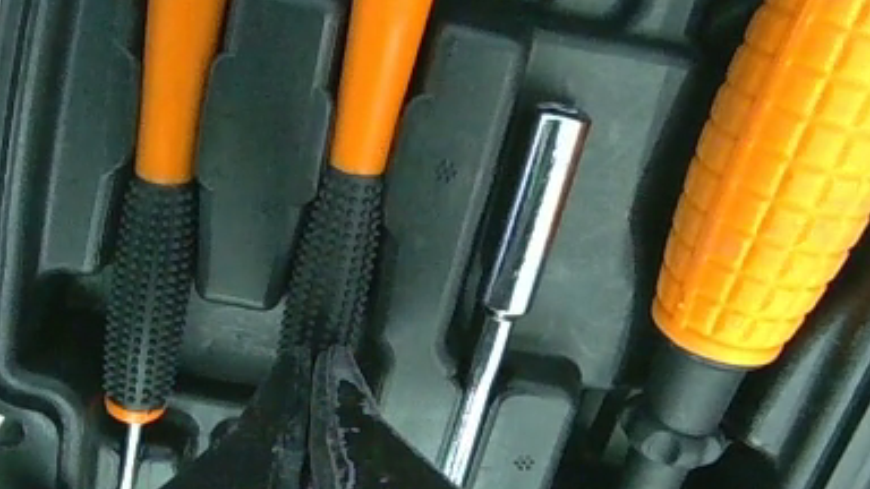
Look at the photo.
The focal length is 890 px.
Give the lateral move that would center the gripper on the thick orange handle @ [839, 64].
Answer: It's 7.0 centimetres to the right.
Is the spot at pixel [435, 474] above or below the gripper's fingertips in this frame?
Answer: In the frame, the spot at pixel [435, 474] is below the gripper's fingertips.
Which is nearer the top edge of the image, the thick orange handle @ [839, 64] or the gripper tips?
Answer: The thick orange handle @ [839, 64] is closer to the top edge than the gripper tips.
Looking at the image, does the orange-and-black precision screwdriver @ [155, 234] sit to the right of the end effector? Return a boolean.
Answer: false
